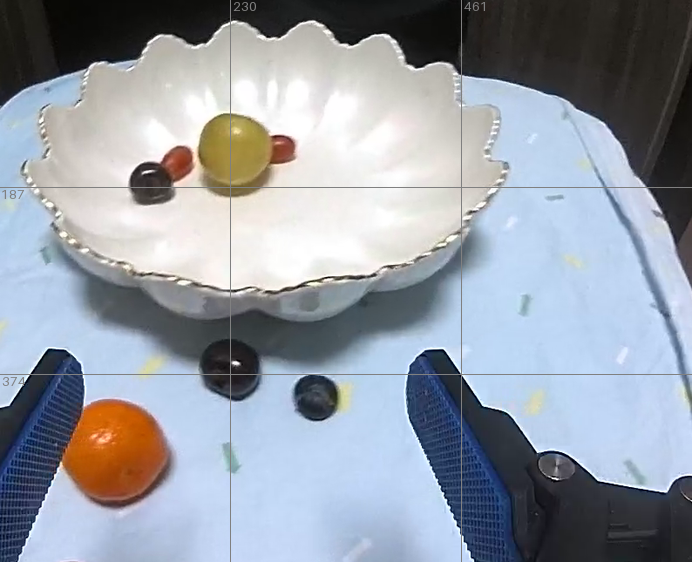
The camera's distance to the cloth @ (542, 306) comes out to 29.1 cm.
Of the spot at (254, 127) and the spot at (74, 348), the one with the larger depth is the spot at (254, 127).
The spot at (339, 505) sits 21.1 cm from the camera.
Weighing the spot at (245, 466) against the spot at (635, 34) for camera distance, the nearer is the spot at (245, 466).
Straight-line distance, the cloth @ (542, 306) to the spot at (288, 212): 16.2 cm.
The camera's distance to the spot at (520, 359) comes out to 26.6 cm.
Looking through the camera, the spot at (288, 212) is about 32.5 cm away.
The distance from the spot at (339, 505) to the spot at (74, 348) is 15.3 cm.
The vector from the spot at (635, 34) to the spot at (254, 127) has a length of 54.0 cm.
